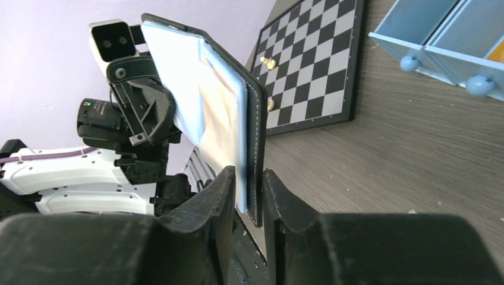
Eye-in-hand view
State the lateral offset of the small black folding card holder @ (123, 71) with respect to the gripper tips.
left 11.4 cm
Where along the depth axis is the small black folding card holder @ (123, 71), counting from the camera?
22.8 cm
